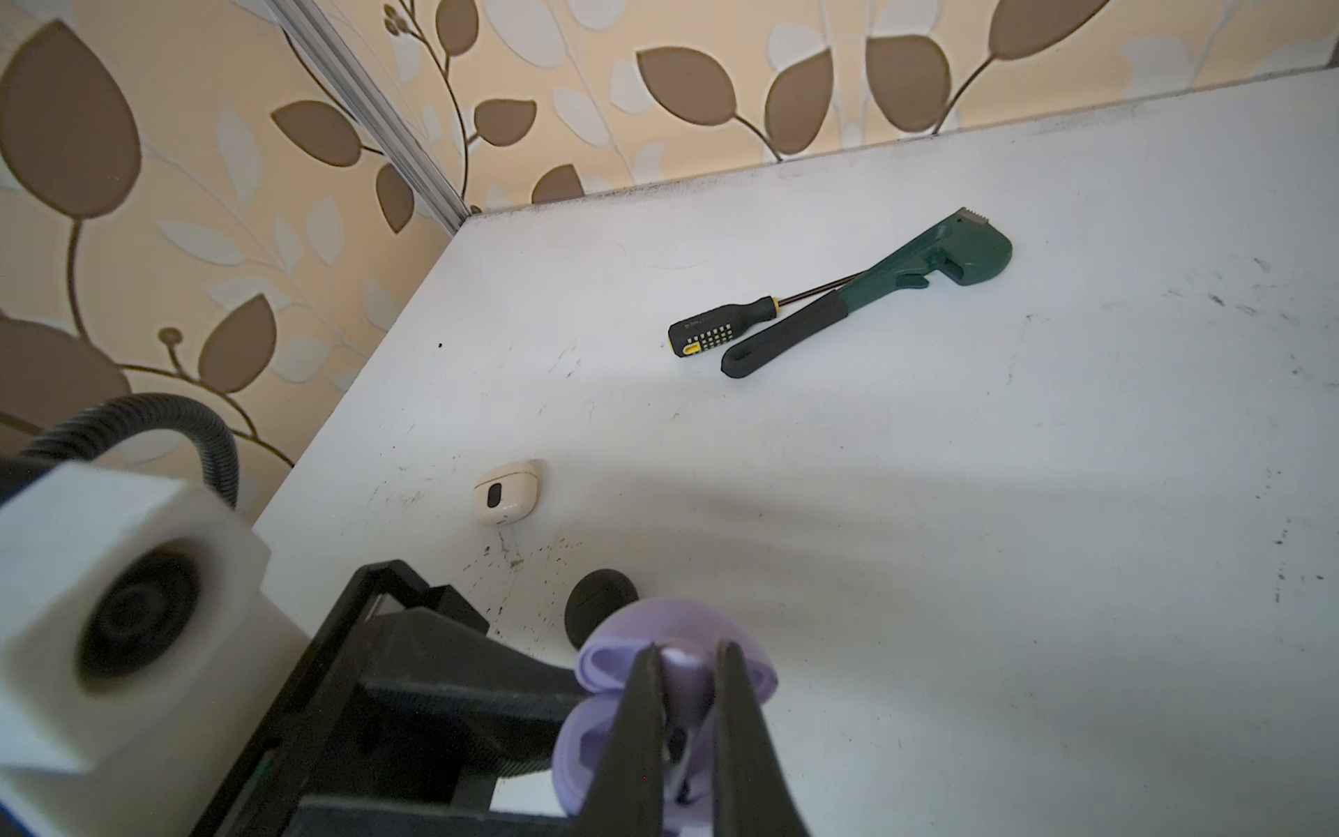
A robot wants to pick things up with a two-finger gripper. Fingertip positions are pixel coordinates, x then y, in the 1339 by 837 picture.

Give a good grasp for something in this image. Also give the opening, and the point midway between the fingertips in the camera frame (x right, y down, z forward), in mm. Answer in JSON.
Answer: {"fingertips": [[481, 541], [543, 458]], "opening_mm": 75, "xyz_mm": [-140, 70, 379]}

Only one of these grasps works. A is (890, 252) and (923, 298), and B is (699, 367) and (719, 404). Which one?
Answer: A

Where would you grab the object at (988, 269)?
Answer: [[862, 263], [914, 307]]

